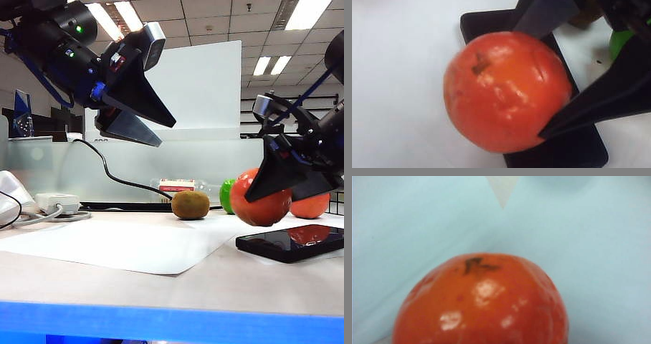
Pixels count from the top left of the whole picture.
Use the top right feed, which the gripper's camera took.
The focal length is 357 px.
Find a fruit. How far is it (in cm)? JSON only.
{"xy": [507, 92], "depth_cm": 19.2}
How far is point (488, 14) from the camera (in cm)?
32.4
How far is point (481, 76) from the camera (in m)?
0.193
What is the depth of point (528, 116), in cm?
19.8
